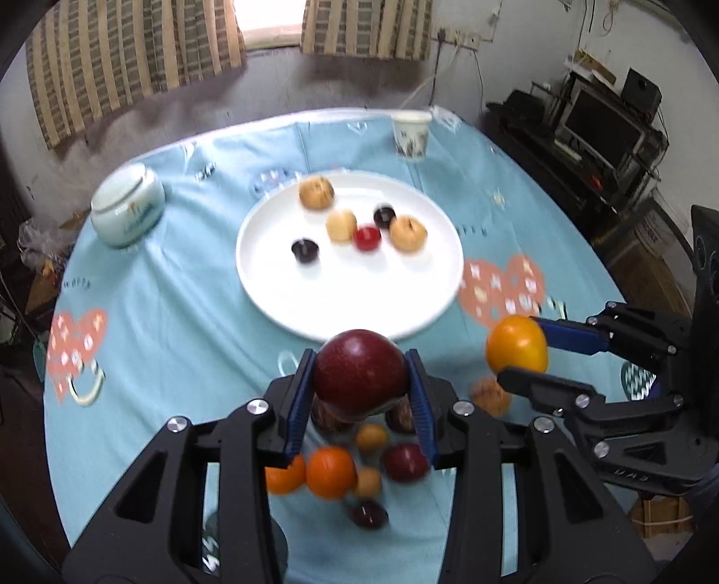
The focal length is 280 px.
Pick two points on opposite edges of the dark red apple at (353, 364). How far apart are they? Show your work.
Physical size ≈ 3.4 cm
Opposite edges: (341, 332), (373, 414)
Size in the image = sqrt((373 - 341)^2 + (414 - 332)^2) = 88 px
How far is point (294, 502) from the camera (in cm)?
17.4
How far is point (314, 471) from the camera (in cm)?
16.6
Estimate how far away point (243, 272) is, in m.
0.260
